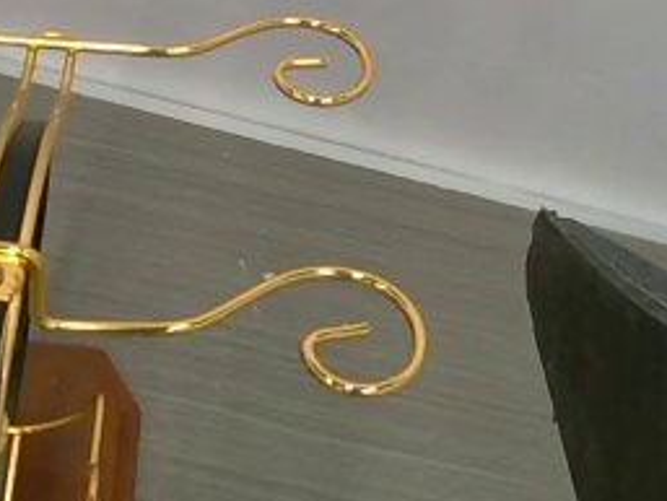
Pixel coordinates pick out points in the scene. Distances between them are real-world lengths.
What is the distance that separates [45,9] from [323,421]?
0.324 metres

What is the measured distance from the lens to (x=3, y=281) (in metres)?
0.268

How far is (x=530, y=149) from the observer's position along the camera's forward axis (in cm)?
71.6

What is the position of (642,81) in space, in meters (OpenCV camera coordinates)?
(0.194, -0.107, 0.653)

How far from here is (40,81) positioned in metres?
0.679

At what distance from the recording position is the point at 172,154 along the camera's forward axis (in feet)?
2.202

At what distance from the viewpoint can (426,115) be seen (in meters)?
0.699

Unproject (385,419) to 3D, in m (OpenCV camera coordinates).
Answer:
(0.028, 0.095, 0.606)

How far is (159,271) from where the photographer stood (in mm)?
621

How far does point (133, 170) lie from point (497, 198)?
0.828ft

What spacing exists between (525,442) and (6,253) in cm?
41.5

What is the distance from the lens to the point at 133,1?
645mm

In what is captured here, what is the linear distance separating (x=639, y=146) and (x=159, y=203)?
32.4 centimetres

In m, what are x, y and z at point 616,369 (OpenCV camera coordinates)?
(0.031, 0.013, 0.120)

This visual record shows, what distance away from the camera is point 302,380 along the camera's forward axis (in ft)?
1.987

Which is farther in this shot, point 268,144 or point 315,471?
point 268,144

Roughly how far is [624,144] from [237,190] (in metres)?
0.262

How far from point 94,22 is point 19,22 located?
5.5 centimetres

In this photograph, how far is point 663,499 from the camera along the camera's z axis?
110 mm

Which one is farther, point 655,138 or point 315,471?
point 655,138

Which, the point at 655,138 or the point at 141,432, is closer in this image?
the point at 141,432
